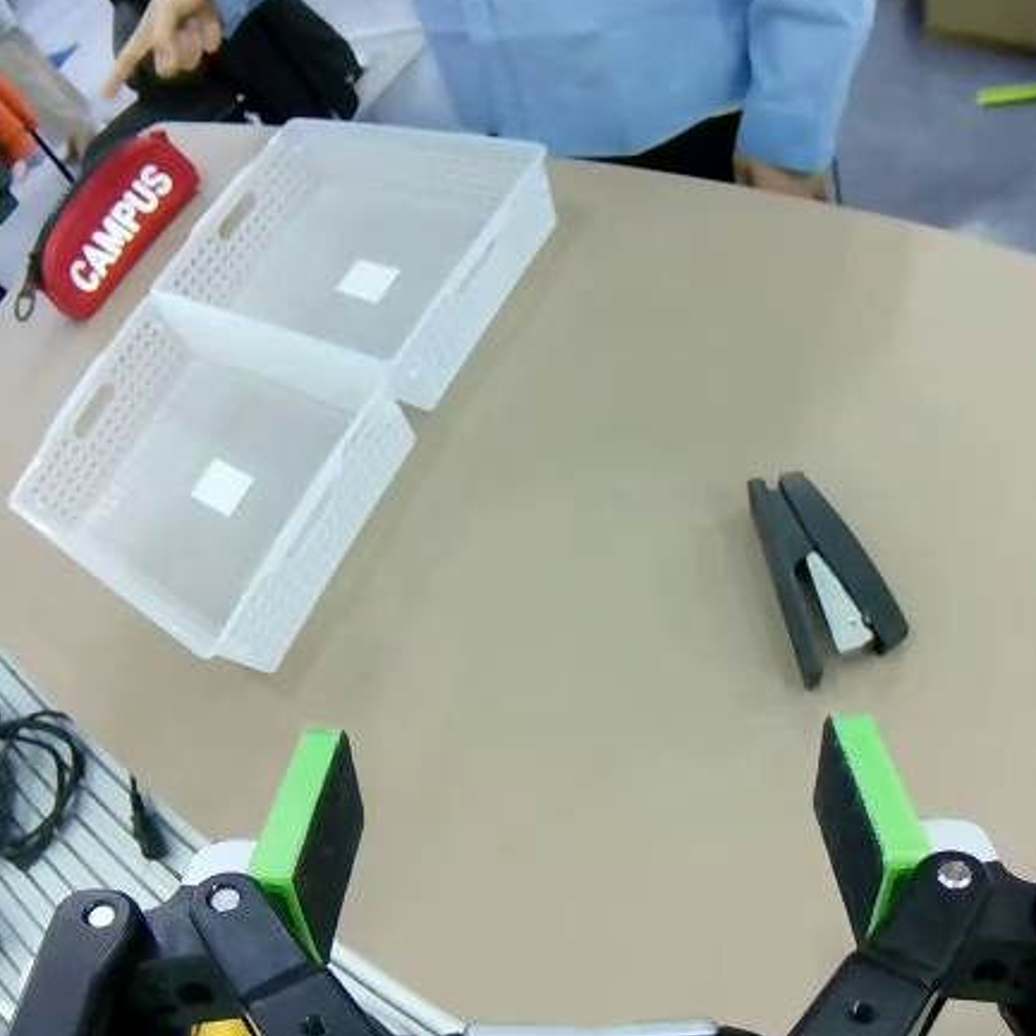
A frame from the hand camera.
Quick one: is the stapler at (826, 577) under 4cm wide? (Y/N) N
